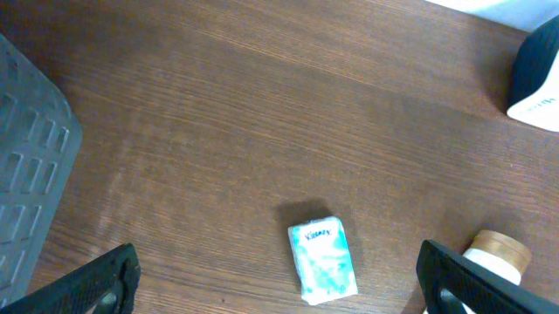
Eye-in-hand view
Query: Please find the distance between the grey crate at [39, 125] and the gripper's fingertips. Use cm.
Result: About 22.5cm
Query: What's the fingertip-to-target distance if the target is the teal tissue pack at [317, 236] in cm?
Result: About 19.3cm
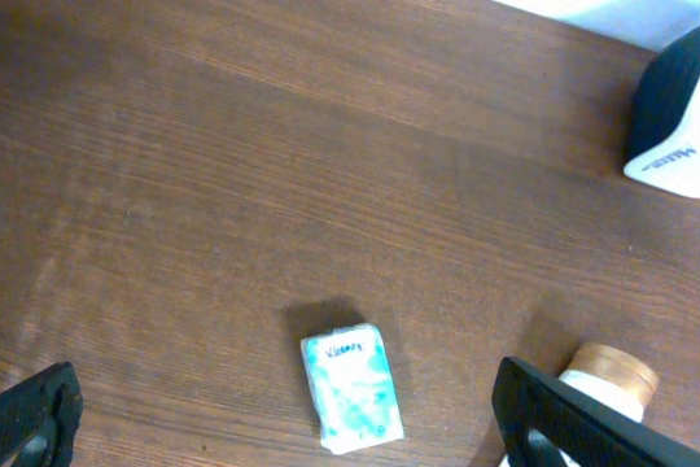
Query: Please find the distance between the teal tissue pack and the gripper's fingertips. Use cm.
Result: About 19.5cm
